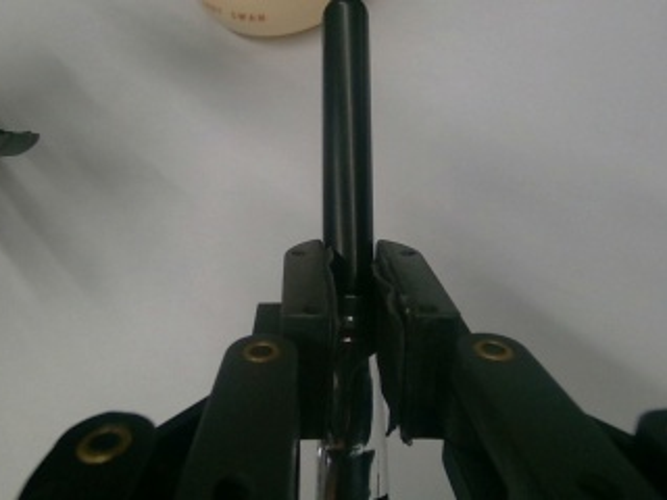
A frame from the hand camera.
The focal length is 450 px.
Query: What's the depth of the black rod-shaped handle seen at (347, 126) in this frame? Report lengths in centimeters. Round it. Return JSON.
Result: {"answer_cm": 9}
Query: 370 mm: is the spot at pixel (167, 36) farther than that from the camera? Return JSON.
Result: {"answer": false}
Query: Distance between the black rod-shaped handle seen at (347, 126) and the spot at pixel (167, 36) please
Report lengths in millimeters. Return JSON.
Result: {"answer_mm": 208}
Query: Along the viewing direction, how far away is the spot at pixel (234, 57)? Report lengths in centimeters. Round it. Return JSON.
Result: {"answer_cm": 23}
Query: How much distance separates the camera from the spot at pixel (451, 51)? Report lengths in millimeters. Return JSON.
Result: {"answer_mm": 202}
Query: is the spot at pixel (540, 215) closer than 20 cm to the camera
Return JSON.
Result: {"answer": true}
